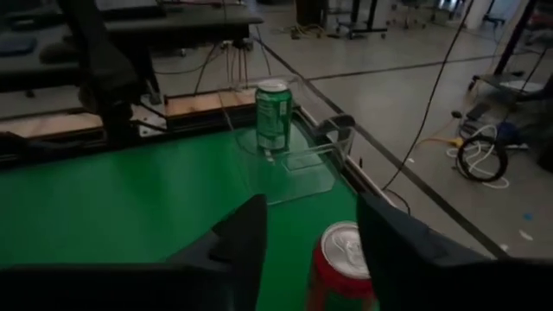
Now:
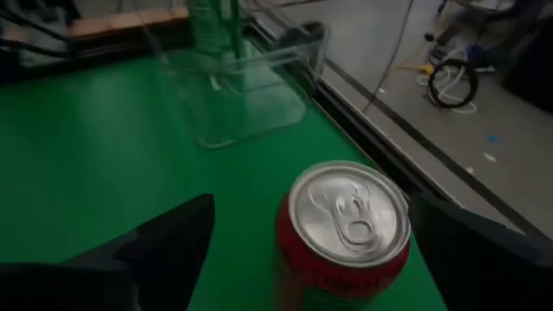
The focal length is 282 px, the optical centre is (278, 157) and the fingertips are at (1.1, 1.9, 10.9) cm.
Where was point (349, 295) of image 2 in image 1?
[351, 296]
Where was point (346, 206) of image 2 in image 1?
[352, 247]
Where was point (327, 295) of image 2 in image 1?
[339, 296]
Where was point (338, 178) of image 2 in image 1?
[348, 231]
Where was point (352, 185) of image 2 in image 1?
[357, 236]
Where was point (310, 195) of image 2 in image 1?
[333, 239]
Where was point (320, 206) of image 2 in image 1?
[338, 245]
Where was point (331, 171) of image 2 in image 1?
[345, 227]
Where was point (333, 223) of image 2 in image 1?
[344, 254]
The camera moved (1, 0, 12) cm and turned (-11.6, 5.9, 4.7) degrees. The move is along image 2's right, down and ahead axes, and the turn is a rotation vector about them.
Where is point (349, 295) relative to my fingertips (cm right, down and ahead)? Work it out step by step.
Match in image 1: (351, 296)
Lens distortion: small
With the camera's turn undone = (351, 296) rotated by (11.6, -5.9, -4.7) degrees = (325, 224)
Disparity in y = 224 - 295 = -71 px
Pixels from centre = 224 - 157 = 67 px
Depth = (focal length * move down - pixels from centre * move ahead) / disparity = (282 * 0 - 67 * 12) / (-71) = (0 - 804) / (-71) = -804 / (-71) = 11.3 cm
Right of the camera = (x - centre x) * depth / focal length = (349 - 278) * 11.3 / 282 = 2.8 cm
Down from the camera = (y - centre y) * depth / focal length = (295 - 157) * 11.3 / 282 = 5.5 cm
From the fingertips = (right, down, depth) - fingertips = (2.8, 5.5, 11.3) - (1.1, 1.9, 10.9) = (1.7, 3.6, 0.4) cm
If I closed now, would that point be between the fingertips? no
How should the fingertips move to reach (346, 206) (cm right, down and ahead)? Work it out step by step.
Match in image 1: (352, 247)
Lens distortion: small
With the camera's turn undone = (352, 247) rotated by (11.6, -5.9, -4.7) degrees = (324, 181)
Disparity in y = 181 - 206 = -25 px
Pixels from centre = 181 - 157 = 24 px
Depth = (focal length * move down - pixels from centre * move ahead) / disparity = (282 * 0 - 24 * 12) / (-25) = (0 - 288) / (-25) = -288 / (-25) = 11.5 cm
Right of the camera = (x - centre x) * depth / focal length = (346 - 278) * 11.5 / 282 = 2.8 cm
Down from the camera = (y - centre y) * depth / focal length = (206 - 157) * 11.5 / 282 = 2.0 cm
From the fingertips = (right, down, depth) - fingertips = (2.8, 2.0, 11.5) - (1.1, 1.9, 10.9) = (1.7, 0.1, 0.6) cm
If I closed now, would that point be between the fingertips? yes
